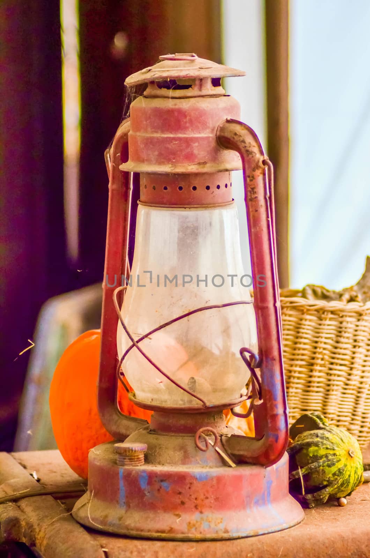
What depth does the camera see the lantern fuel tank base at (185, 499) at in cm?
87.8 cm

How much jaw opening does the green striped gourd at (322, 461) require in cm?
6.6 cm

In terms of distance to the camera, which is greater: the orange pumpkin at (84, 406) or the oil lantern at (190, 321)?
the orange pumpkin

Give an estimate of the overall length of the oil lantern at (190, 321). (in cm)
35.1 cm

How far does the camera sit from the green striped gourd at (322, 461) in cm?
94.4 cm

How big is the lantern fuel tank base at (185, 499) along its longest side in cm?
15.4 cm

